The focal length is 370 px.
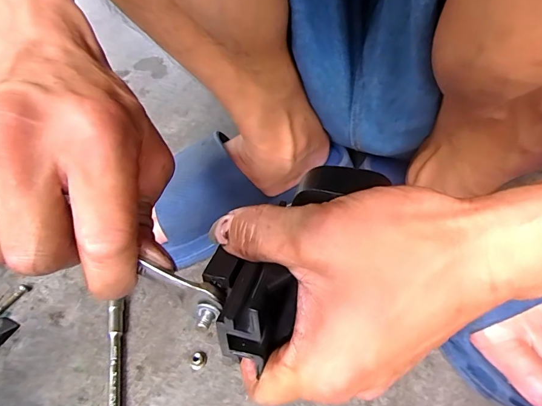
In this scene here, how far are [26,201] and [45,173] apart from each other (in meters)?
0.012

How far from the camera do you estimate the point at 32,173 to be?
135 millimetres

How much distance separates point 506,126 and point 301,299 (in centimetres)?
14.7

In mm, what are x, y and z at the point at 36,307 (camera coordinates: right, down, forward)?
(-222, 99, 358)

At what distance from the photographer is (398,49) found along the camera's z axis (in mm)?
227

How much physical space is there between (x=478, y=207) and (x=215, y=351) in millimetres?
254

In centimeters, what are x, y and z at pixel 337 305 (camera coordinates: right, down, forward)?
(2.5, 3.8, 13.8)

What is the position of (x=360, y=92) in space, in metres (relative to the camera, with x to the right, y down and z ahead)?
(0.073, -0.090, 0.298)

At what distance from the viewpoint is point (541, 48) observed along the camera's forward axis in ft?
0.385

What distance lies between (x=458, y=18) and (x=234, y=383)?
28.4 cm

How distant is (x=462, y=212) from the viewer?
134 mm

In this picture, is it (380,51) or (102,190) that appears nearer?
(102,190)

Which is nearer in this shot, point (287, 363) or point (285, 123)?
point (287, 363)

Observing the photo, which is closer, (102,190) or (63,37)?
(102,190)

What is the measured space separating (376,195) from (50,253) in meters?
0.126

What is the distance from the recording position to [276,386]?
15.1cm

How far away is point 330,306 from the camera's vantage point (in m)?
0.139

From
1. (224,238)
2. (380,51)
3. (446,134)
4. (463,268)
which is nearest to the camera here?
(463,268)

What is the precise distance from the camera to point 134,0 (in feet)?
0.675

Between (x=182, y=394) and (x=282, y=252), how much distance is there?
0.216 m

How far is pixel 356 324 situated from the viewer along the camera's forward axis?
0.440 ft

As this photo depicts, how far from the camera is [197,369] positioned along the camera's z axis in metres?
0.312

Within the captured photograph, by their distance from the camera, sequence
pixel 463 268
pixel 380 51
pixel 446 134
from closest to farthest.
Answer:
1. pixel 463 268
2. pixel 380 51
3. pixel 446 134
